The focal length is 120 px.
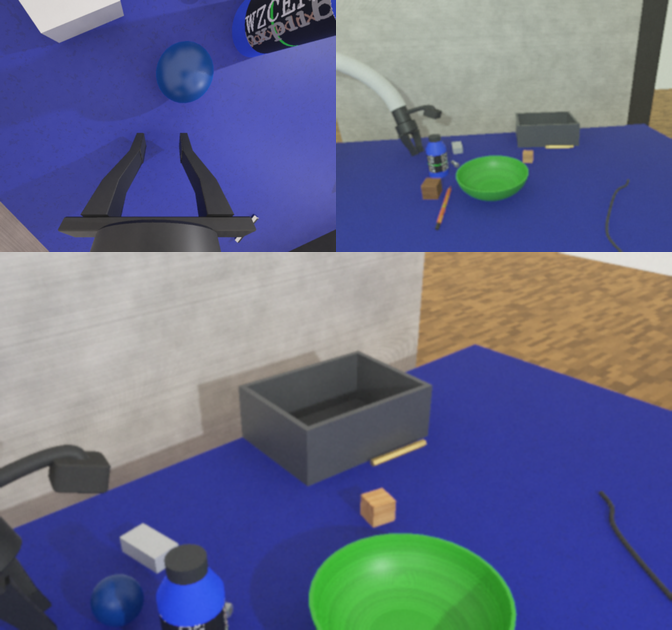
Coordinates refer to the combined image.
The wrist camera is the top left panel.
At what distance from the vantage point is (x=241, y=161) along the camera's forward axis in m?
0.163

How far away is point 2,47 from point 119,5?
0.284 feet

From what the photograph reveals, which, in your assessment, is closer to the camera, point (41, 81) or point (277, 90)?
point (41, 81)

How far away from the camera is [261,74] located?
131mm

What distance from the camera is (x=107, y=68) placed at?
0.101 meters

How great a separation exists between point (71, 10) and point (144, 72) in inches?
2.15

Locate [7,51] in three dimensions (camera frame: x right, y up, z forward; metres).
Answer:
(-0.113, 0.052, 0.086)

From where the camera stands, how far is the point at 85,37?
9.2 cm

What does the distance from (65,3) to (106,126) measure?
84 millimetres

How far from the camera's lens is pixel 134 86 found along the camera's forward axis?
0.109 metres

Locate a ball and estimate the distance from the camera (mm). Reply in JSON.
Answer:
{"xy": [185, 72], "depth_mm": 74}

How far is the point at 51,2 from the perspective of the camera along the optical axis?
7.1 centimetres

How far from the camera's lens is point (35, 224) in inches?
5.13

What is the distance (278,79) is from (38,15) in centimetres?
21.0

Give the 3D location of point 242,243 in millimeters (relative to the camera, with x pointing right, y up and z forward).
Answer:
(138, -216, 226)

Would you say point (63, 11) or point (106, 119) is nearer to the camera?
point (63, 11)

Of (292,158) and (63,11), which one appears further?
(292,158)

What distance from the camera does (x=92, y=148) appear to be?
0.118 meters
